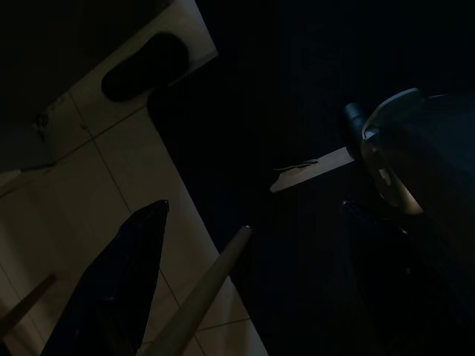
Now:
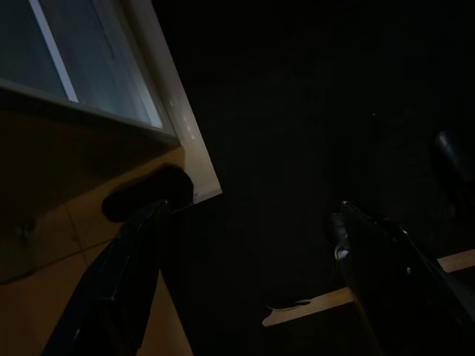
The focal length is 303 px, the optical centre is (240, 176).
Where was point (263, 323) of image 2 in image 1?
[271, 189]
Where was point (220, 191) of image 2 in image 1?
[216, 53]
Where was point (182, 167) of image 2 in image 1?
[174, 32]
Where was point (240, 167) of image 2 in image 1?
[234, 24]
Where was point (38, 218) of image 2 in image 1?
[49, 111]
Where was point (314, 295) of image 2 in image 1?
[321, 154]
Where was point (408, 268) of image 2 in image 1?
on the gripper
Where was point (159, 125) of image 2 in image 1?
out of view
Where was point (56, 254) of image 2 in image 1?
[70, 145]
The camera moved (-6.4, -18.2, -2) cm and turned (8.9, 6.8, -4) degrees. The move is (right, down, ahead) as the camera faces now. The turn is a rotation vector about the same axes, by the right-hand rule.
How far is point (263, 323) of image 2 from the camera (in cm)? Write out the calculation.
Match in image 1: (271, 189)
Lens distortion: small
Corrected for the turn = (271, 189) rotated by (-8.9, -6.8, 4) degrees = (232, 238)
Disparity in y = 238 - 323 = -85 px
Pixels from centre = 238 - 176 = 62 px
Depth = (focal length × move down - pixels from centre × move ahead) / disparity = (303 × (-18.2) - 62 × (-2)) / (-85) = (-5514.6 - (-124)) / (-85) = -5390.6 / (-85) = 63.4 cm
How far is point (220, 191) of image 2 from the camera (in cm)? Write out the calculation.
Match in image 1: (216, 53)
Lens distortion: small
Corrected for the turn = (216, 53) rotated by (-8.9, -6.8, 4) degrees = (188, 101)
Disparity in y = 101 - 191 = -90 px
Pixels from centre = 101 - 176 = -75 px
Depth = (focal length × move down - pixels from centre × move ahead) / disparity = (303 × (-18.2) - (-75) × (-2)) / (-90) = (-5514.6 - 150) / (-90) = -5664.6 / (-90) = 62.9 cm
